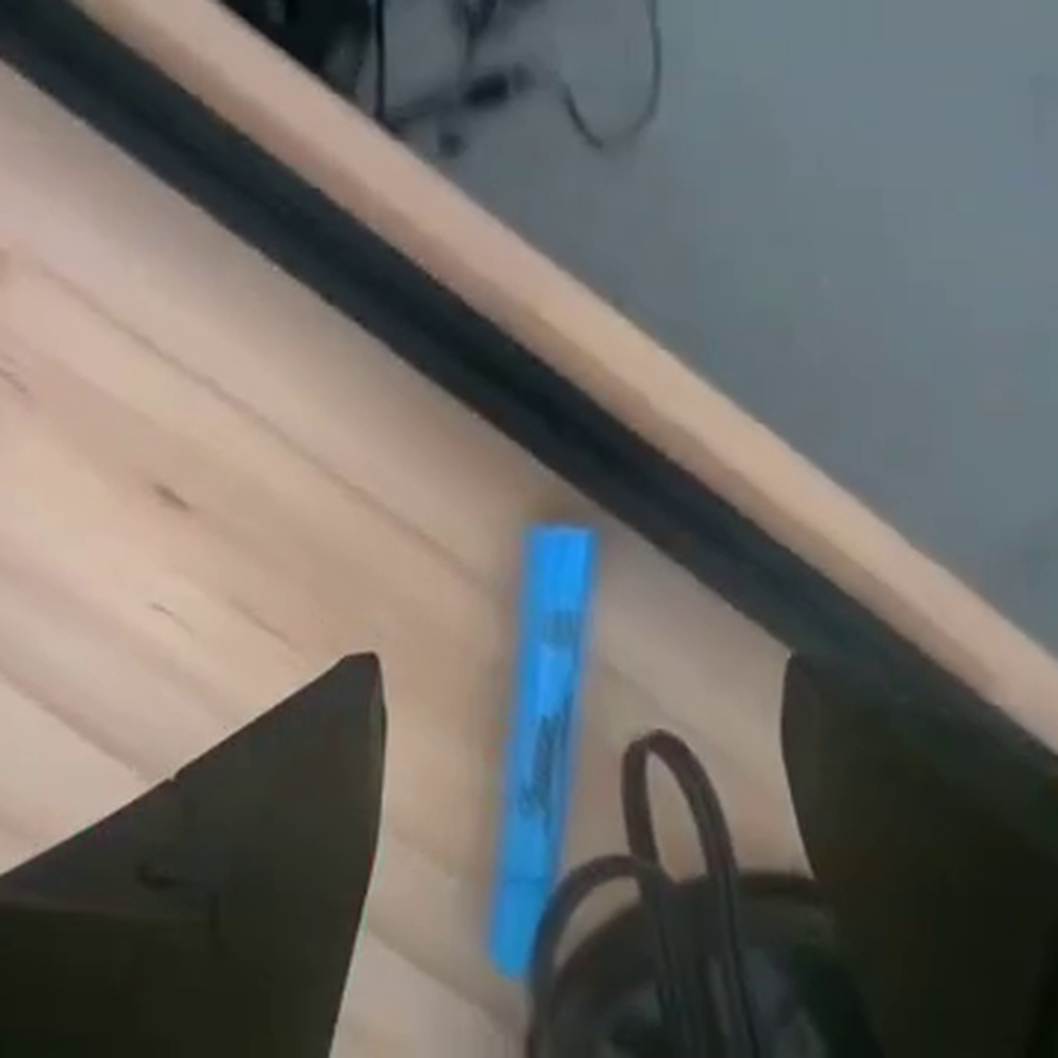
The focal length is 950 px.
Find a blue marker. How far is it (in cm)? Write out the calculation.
Pixel: (556, 577)
Endpoints: (519, 977), (562, 527)
Size in pixels = sqrt((562 - 519)^2 + (977 - 527)^2) = 452 px
Physical size ≈ 12.5 cm
Distance = focal length * physical size / size in pixels = 950 * 12.5 / 452 = 26.3 cm
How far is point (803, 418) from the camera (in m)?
1.115
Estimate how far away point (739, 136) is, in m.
1.074
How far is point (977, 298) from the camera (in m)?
1.113
